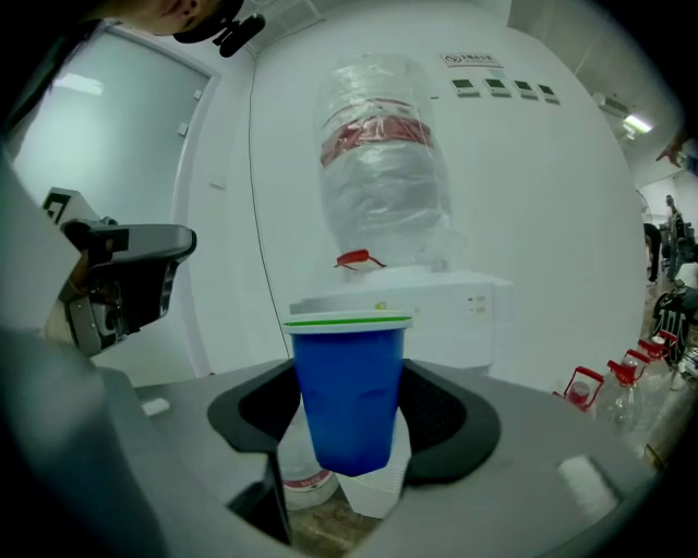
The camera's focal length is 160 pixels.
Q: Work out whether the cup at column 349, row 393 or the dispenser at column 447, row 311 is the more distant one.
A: dispenser
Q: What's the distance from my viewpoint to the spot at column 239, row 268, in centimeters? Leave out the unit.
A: 68.7
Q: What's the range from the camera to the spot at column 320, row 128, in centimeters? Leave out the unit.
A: 27.5
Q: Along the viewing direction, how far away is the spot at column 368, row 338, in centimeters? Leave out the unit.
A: 7.6
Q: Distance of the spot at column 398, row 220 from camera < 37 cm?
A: yes
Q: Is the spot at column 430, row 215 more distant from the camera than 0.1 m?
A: yes
